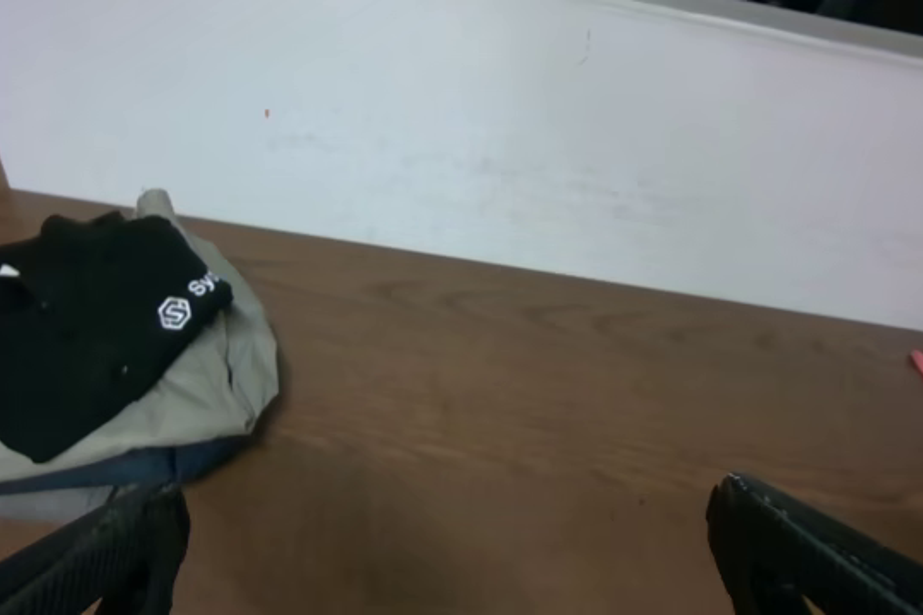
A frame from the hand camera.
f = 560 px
the dark fabric at (45, 344) forward distance from tips along the gripper's pointing direction: 27 cm
the dark fabric at (45, 344) left-right offset from the fingertips: left: 29 cm
